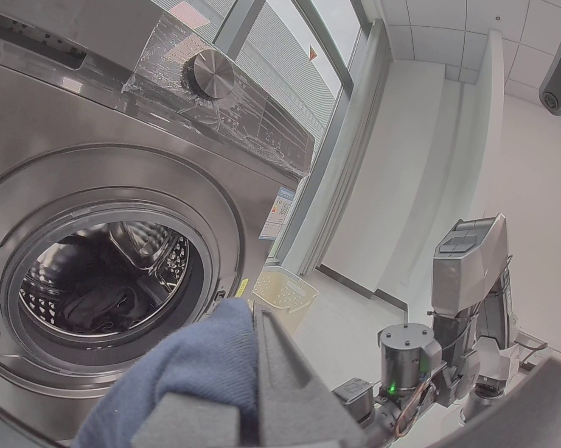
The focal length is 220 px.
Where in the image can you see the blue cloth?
(192, 367)

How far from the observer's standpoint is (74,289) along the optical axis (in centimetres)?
36.9

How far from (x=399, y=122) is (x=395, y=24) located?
1.123 metres

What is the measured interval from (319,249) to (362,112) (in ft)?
4.741

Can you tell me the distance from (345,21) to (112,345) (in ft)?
8.817

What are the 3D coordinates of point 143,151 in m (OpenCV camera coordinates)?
(-0.145, -0.076, 0.197)

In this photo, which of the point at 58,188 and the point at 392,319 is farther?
the point at 392,319

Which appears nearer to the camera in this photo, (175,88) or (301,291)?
(175,88)

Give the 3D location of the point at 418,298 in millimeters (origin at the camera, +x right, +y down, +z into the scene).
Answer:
(1481, 825, 2186)

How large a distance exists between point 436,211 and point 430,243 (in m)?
0.353

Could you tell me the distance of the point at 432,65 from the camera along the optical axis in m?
2.067

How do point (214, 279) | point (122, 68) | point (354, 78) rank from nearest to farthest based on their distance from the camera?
1. point (122, 68)
2. point (214, 279)
3. point (354, 78)

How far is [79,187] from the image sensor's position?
162 mm

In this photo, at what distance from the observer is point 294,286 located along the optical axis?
1.078m

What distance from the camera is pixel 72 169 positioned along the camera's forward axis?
0.485 ft

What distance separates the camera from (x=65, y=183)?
14.8 cm

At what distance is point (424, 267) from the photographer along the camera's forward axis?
2283mm

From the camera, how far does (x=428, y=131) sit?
7.103 feet
